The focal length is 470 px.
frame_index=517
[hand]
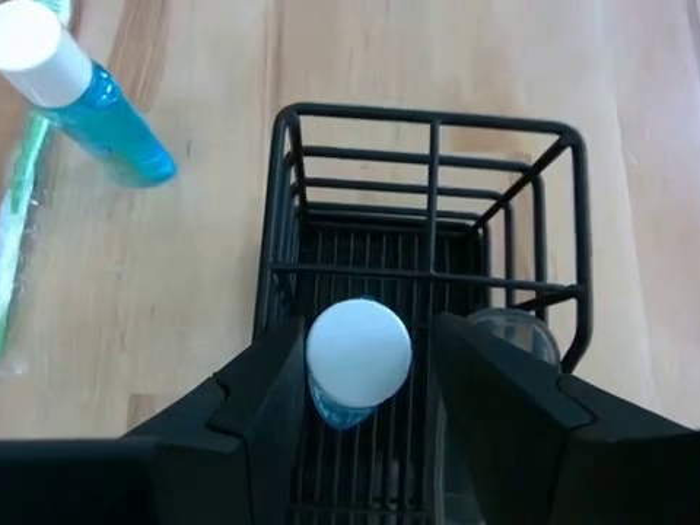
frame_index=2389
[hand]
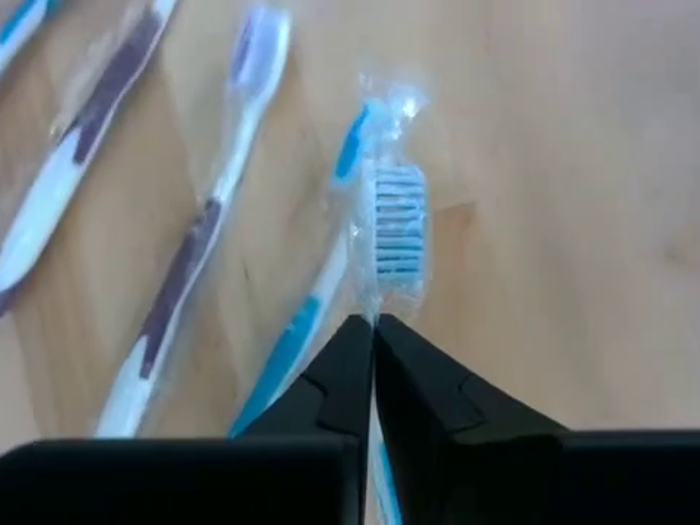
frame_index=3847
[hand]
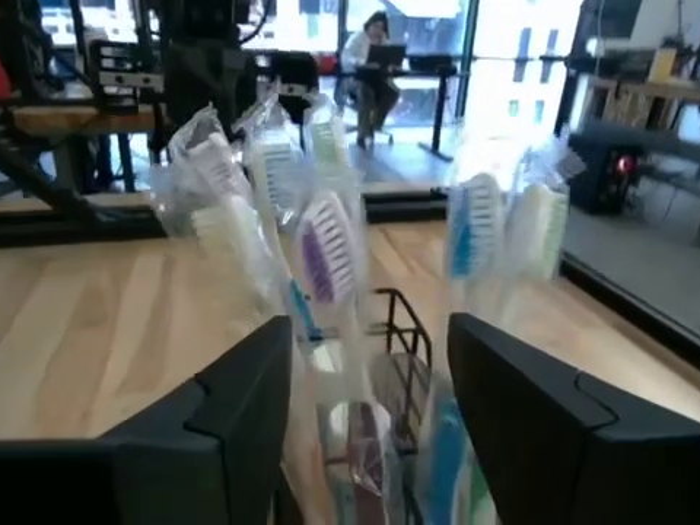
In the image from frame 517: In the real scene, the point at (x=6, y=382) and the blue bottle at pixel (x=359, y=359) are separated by 0.174 metres, point to point.
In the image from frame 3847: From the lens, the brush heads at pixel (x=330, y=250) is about 0.129 metres away.
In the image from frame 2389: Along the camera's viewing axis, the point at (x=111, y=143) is 0.164 metres out.
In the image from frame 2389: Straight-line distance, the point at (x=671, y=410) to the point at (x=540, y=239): 0.062 metres.
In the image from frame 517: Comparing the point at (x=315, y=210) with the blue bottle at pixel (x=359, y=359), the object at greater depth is the point at (x=315, y=210).
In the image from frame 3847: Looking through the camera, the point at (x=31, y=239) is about 0.527 metres away.
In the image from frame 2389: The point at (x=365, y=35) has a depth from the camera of 0.161 metres.
